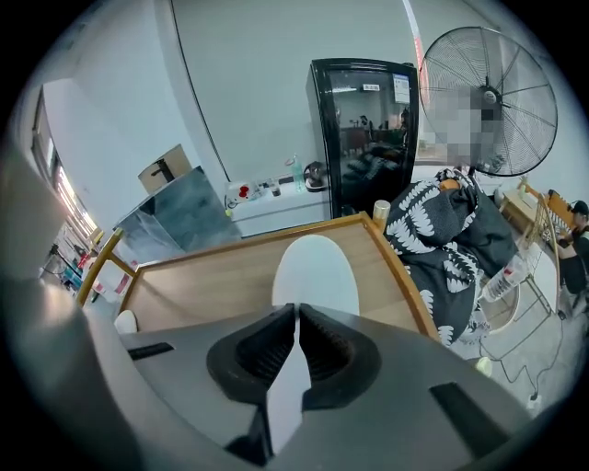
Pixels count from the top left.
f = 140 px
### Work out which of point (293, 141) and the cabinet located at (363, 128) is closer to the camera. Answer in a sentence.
It's the cabinet located at (363, 128).

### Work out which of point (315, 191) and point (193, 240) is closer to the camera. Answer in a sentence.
It's point (193, 240).

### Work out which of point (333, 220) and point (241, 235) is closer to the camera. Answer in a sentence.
It's point (333, 220).

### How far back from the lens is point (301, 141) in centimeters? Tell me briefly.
About 91.4 cm.

